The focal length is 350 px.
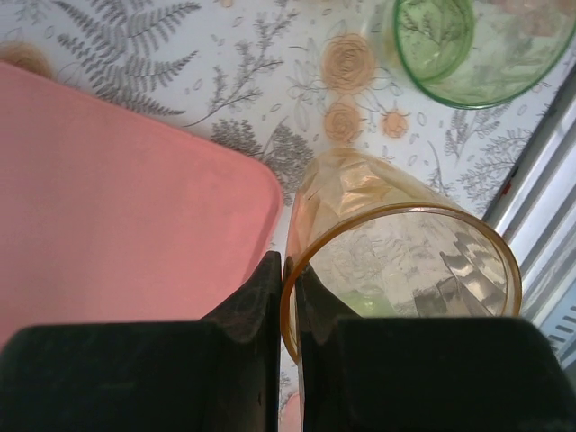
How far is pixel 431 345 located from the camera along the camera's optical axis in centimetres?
3.2

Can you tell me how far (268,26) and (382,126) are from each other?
10.8cm

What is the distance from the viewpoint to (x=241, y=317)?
8.0cm

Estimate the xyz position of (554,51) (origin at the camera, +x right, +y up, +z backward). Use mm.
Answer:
(126, 77, -163)

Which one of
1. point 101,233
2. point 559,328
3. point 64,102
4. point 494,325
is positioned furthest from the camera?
point 559,328

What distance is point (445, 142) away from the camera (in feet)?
0.873

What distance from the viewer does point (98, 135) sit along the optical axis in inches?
10.62

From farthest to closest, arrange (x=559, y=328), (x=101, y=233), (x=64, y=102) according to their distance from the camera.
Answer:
(x=559, y=328) → (x=101, y=233) → (x=64, y=102)

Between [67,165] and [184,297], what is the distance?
0.147m

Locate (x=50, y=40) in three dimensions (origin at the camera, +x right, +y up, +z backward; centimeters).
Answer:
(-16.8, 12.6, -25.0)

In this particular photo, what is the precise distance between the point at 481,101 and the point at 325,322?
0.499 ft

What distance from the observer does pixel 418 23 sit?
0.781 feet

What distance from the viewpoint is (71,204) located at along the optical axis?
29.1 cm

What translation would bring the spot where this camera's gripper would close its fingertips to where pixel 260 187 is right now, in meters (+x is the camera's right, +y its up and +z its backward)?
(-0.020, 0.042, -0.132)

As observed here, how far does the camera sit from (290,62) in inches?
9.84

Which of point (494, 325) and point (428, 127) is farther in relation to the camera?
point (428, 127)

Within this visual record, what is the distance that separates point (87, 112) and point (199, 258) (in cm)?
14.3

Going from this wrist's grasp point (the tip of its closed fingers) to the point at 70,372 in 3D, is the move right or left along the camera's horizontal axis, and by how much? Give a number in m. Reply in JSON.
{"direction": "left", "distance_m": 0.020}

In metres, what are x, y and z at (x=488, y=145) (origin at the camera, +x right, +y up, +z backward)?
(0.155, 0.054, -0.266)

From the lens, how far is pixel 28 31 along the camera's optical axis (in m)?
0.248

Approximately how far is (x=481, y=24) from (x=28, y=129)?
0.340m

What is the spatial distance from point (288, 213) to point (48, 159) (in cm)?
19.7

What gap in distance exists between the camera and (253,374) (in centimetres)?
6.1

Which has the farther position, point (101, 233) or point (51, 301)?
point (51, 301)

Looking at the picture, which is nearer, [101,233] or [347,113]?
[347,113]

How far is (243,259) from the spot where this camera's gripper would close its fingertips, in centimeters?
16.0

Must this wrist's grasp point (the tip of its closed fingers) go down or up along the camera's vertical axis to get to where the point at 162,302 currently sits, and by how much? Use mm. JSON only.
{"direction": "down", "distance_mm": 60}
